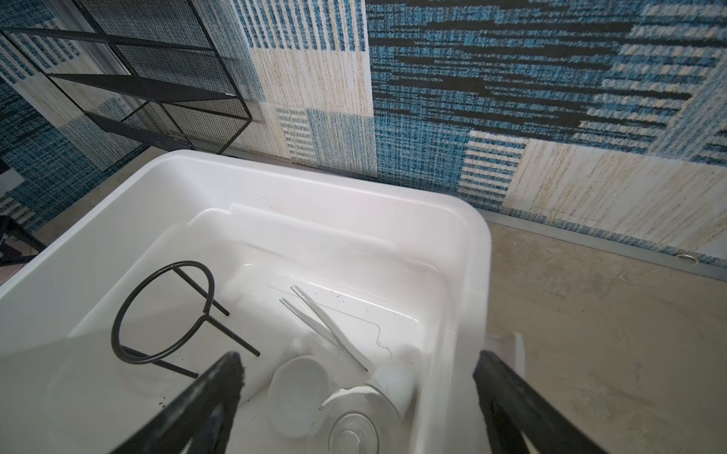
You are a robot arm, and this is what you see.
In a top-to-bottom list of what's in the photo, would the tweezers @ 326,328 be placed ahead of the flask @ 354,428?
=> yes
If the flask @ 354,428 were perfectly sharp in this shot, would any blur on the tweezers @ 326,328 come from it being behind the focus or in front of the focus?
=> behind the focus
